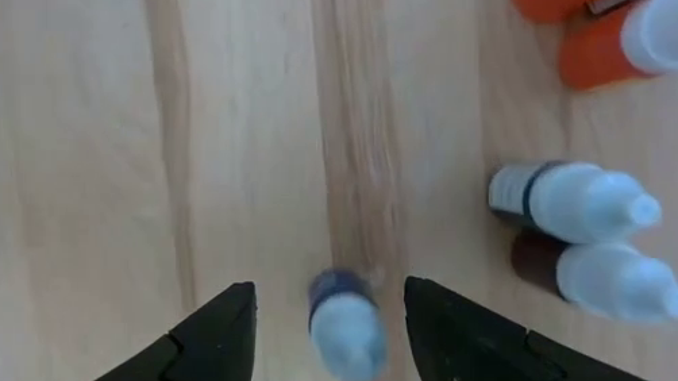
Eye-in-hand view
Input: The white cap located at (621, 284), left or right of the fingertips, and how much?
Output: right by 59 millimetres
